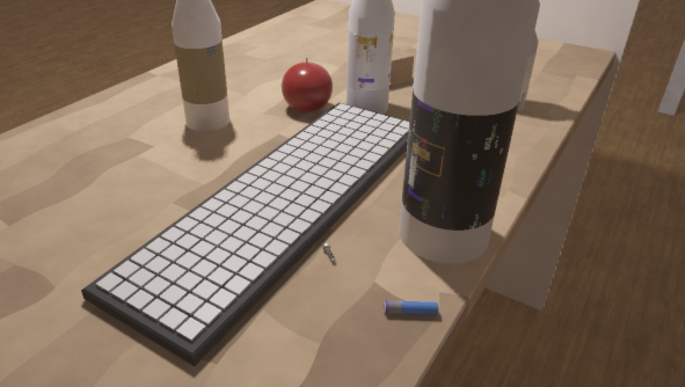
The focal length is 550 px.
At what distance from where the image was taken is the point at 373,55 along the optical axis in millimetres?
714

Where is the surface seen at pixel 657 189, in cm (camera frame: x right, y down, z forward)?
(98.6, -1.5, 179.0)

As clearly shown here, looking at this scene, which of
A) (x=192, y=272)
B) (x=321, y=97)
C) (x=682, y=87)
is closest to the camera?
(x=192, y=272)

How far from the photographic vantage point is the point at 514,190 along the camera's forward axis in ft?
2.056

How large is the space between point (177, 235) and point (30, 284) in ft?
0.443

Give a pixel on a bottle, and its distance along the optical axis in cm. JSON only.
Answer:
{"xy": [371, 30], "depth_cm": 69.5}

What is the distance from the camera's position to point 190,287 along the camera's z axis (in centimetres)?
46.4

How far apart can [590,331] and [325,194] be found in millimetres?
980

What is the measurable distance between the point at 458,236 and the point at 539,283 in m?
0.900

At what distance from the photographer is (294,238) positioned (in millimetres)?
522

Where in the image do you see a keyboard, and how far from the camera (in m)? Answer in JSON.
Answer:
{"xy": [248, 233], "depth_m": 0.526}

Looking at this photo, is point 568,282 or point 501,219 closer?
point 501,219

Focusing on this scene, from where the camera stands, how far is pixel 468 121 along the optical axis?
0.438 m

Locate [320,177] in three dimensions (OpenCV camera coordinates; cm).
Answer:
(-2.5, -1.8, 61.3)

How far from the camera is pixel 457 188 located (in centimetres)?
47.5

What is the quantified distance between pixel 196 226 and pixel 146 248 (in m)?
0.053

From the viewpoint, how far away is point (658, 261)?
4.961 feet

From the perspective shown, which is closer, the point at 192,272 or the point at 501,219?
the point at 192,272

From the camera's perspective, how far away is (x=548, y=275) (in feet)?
4.241
